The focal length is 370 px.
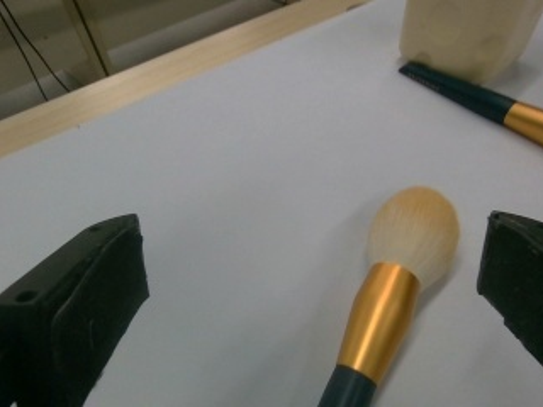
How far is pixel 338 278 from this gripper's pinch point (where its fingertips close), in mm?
81

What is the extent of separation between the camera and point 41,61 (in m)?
1.167

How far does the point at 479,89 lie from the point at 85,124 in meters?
0.291

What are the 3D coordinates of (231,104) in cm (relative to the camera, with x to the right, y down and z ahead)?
(-3.1, -7.8, 28.9)

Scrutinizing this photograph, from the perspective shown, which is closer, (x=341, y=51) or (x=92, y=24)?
(x=341, y=51)

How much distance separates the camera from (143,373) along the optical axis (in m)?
0.160

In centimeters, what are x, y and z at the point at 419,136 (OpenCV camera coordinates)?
(10.1, -4.6, 25.0)

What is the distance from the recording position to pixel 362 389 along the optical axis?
0.134 m

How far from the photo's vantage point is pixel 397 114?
267 mm

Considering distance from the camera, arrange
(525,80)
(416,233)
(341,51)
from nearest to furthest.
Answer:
(416,233) < (525,80) < (341,51)

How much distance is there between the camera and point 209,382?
15.6 centimetres

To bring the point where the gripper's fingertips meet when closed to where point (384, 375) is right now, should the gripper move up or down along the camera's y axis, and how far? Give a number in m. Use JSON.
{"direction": "down", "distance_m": 0.060}

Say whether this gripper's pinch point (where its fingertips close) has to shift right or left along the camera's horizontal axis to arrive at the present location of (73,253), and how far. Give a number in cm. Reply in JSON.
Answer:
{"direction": "left", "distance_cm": 5.0}

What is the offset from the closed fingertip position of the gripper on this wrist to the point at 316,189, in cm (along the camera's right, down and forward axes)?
(1.6, -1.5, 11.2)

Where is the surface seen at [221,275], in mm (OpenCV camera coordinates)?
(-26, 37, 190)

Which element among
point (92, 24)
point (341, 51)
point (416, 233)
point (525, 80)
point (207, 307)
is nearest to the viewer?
point (416, 233)

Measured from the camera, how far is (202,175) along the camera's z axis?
239 mm

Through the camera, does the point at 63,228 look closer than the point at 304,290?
No

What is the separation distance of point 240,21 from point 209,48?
1.315m

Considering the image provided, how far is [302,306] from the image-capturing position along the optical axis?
176mm

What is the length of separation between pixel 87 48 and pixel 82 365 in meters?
1.424

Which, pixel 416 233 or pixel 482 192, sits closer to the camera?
pixel 416 233

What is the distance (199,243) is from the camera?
20.3 cm

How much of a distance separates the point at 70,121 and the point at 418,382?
0.325 metres

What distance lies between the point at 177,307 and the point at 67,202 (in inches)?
4.31

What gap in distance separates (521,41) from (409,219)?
21.5 cm

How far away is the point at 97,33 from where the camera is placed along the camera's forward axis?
123.1cm
